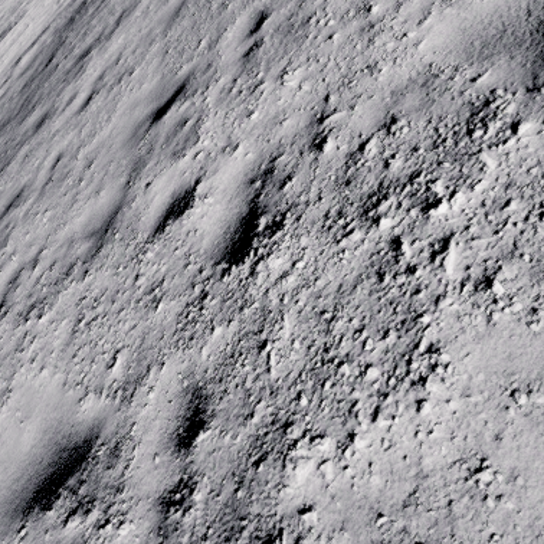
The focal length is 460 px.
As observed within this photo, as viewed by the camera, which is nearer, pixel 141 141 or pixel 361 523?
pixel 361 523

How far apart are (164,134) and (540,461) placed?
14.5 ft

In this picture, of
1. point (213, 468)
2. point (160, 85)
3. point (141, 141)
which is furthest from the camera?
point (160, 85)

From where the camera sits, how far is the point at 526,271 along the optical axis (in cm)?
225

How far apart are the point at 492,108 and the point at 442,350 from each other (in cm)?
140

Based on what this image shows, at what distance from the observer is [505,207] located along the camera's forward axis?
243 centimetres

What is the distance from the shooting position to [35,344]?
15.0 ft

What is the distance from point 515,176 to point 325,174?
1141mm

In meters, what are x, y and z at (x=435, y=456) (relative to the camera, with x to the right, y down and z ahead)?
(0.66, 0.77, 2.10)

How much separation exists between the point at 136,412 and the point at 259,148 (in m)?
2.29

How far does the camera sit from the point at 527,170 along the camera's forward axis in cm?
246

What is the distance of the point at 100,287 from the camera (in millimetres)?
4331

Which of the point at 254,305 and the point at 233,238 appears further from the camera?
the point at 233,238

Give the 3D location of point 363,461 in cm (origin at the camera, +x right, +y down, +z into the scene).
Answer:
(39, 86, 225)

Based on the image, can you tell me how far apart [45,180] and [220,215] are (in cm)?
472

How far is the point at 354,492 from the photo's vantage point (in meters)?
2.21

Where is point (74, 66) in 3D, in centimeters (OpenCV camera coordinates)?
(-445, -461, 954)

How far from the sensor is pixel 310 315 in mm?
2784

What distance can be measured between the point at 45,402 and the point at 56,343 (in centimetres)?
60

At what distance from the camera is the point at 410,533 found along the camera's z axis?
202 cm

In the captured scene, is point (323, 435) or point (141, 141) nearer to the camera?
point (323, 435)

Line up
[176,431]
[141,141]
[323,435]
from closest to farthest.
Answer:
1. [323,435]
2. [176,431]
3. [141,141]

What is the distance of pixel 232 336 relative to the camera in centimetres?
306
